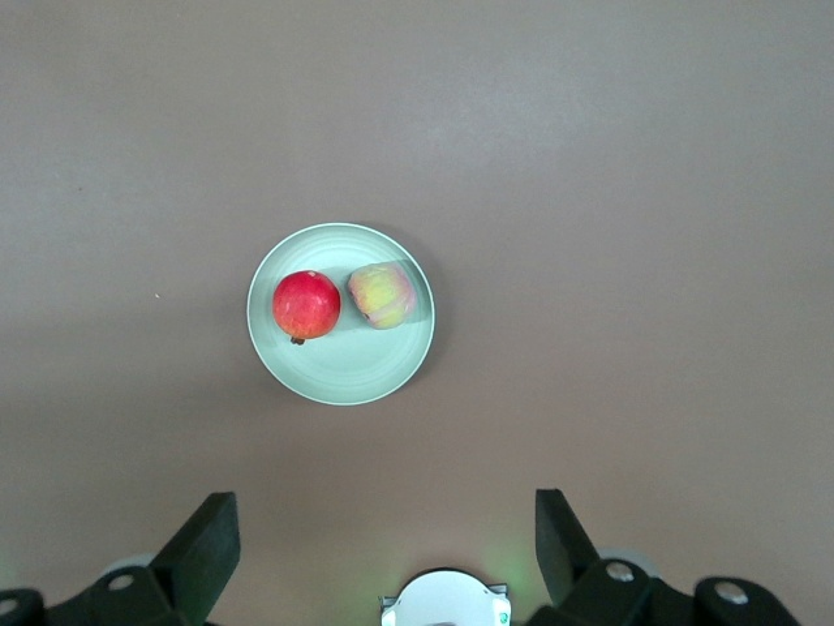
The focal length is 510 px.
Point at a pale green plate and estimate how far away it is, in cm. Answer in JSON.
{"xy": [357, 364], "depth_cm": 64.0}
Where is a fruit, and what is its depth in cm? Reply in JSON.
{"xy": [305, 299], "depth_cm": 55.2}
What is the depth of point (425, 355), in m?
0.61
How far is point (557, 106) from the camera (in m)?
0.57
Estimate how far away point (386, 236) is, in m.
0.58
